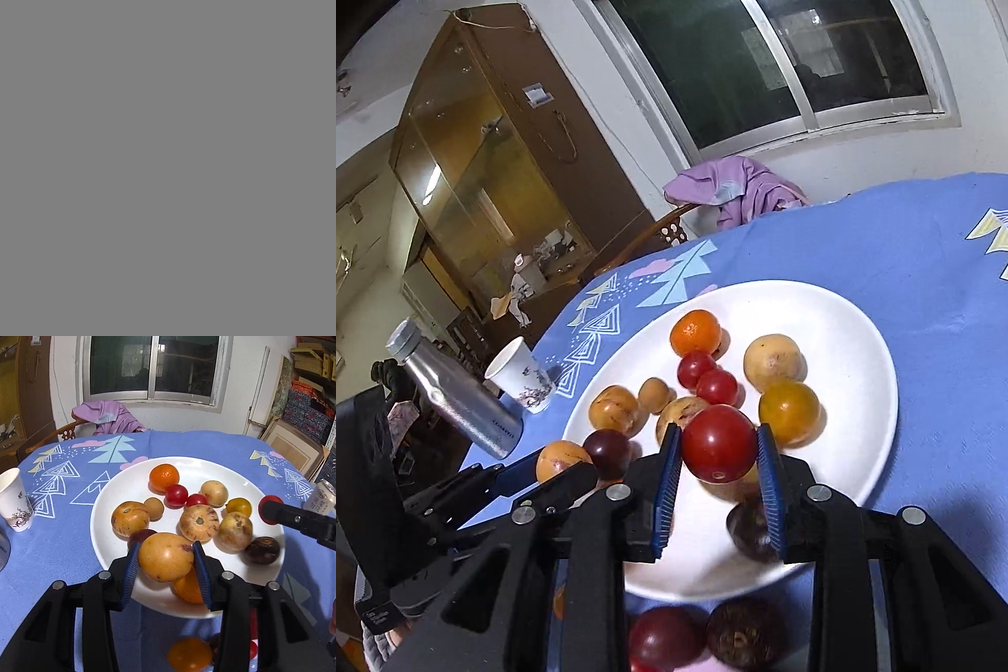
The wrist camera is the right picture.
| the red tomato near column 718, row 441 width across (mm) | 29 |
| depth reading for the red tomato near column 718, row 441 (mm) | 108 |
